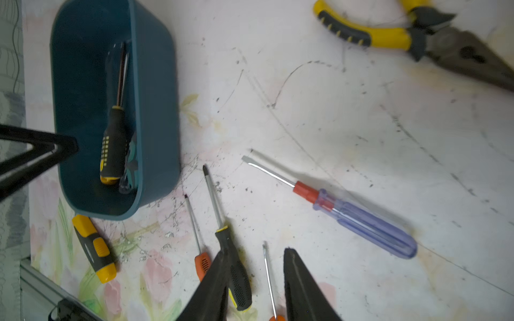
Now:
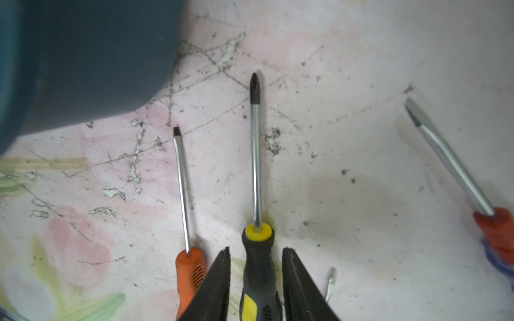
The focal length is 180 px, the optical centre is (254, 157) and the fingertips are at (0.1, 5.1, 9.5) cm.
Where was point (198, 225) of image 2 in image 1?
[203, 239]
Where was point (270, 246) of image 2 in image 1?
[227, 234]
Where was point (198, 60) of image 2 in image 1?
[187, 167]
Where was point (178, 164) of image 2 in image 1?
[189, 210]
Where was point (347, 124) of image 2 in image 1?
[239, 170]
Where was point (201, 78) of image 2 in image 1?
[189, 173]
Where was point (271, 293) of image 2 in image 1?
[233, 260]
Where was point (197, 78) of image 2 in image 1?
[188, 173]
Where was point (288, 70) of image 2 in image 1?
[214, 160]
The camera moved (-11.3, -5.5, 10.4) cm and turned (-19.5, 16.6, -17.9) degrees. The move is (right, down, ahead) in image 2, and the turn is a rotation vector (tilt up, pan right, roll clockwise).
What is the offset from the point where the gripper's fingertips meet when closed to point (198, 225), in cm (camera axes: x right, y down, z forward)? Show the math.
In image 1: (203, 239)
Lens distortion: small
With the camera's turn undone = (203, 239) rotated by (19.5, -16.6, 17.9) degrees = (131, 151)
Disparity in y = 151 - 225 = -74 px
Pixels from centre = 151 - 157 = -6 px
Depth = (focal length · move down - pixels from centre · move ahead) / disparity = (180 · (-5.5) - (-6) · 10.4) / (-74) = (-990 - (-62.4)) / (-74) = -927.6 / (-74) = 12.5 cm
Right of the camera ≈ -3.9 cm
Down from the camera ≈ 4.5 cm
From the fingertips = (right, down, depth) - fingertips = (-3.9, 4.5, 12.5) - (0.1, 5.1, 9.5) = (-4.0, -0.6, 3.0) cm
Between the fingers? no
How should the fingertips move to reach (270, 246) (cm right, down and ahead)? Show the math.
In image 1: (227, 234)
Lens distortion: small
With the camera's turn undone = (227, 234) rotated by (19.5, -16.6, 17.9) degrees = (160, 153)
Disparity in x = 160 - 270 = -110 px
Pixels from centre = 160 - 254 = -94 px
Depth = (focal length · move right - pixels from centre · move ahead) / disparity = (180 · (-11.3) - (-94) · 10.4) / (-110) = (-2034 - (-977.6)) / (-110) = -1056.4 / (-110) = 9.6 cm
Right of the camera ≈ 0.8 cm
Down from the camera ≈ 4.4 cm
From the fingertips = (right, down, depth) - fingertips = (0.8, 4.4, 9.6) - (0.1, 5.1, 9.5) = (0.7, -0.7, 0.1) cm
Between the fingers? yes
